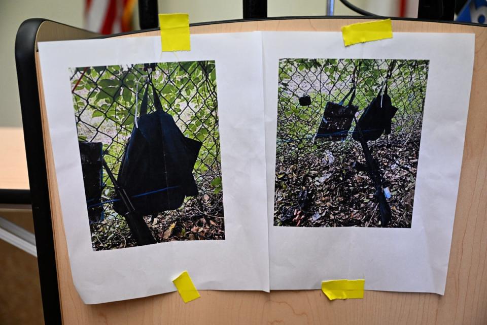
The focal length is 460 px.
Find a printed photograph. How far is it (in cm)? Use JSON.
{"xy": [149, 152], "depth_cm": 50.0}
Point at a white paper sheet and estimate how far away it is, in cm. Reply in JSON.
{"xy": [235, 167], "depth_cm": 50.6}
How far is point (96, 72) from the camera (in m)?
0.480
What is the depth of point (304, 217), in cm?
51.8
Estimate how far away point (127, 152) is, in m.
0.497
